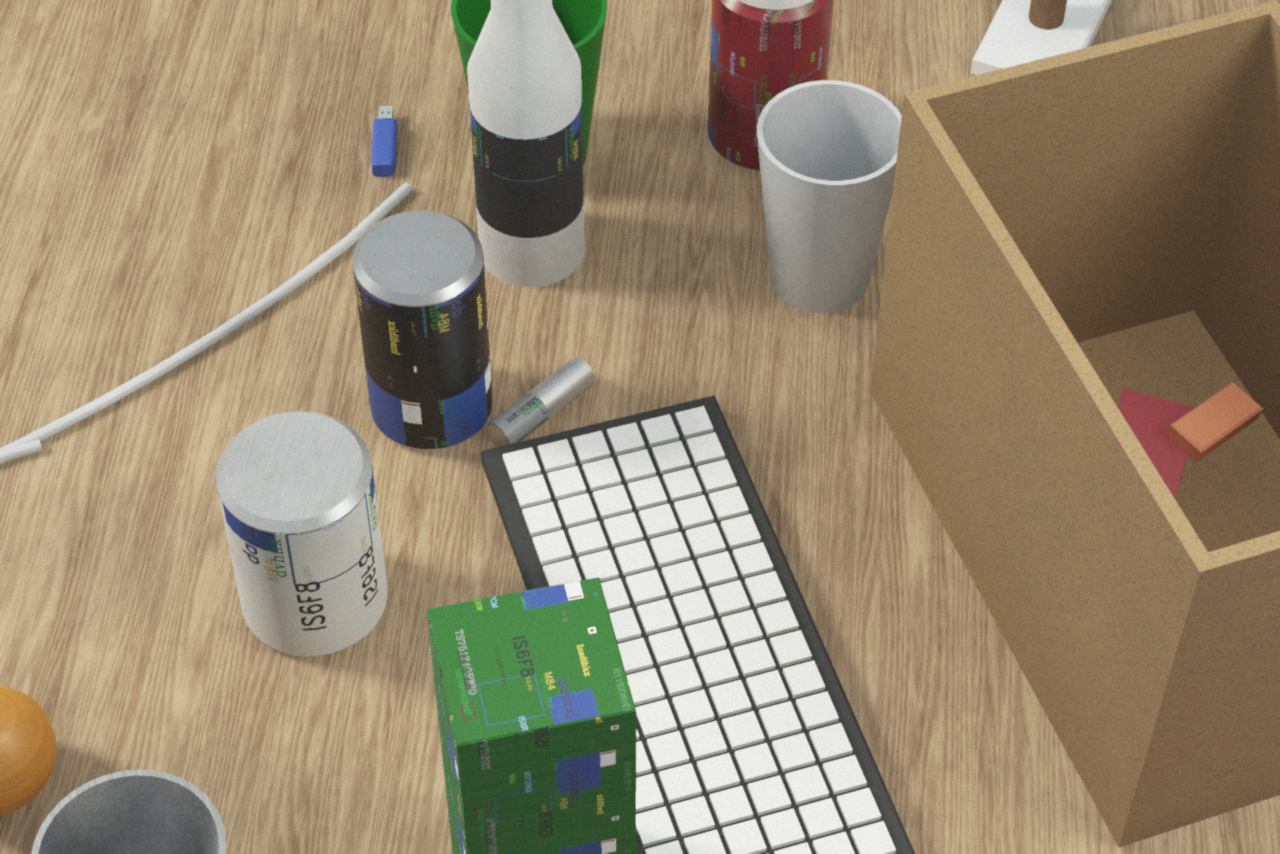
1. Camera-to-plug at (384,143) range (metres)? Answer in JSON.
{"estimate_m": 1.48}
2. How much distance separates the camera from the can at (303,532) (metres)? Answer in JSON.
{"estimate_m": 1.18}
3. Depth reading at the battery at (541,403) (metres)? Answer in JSON.
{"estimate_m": 1.34}
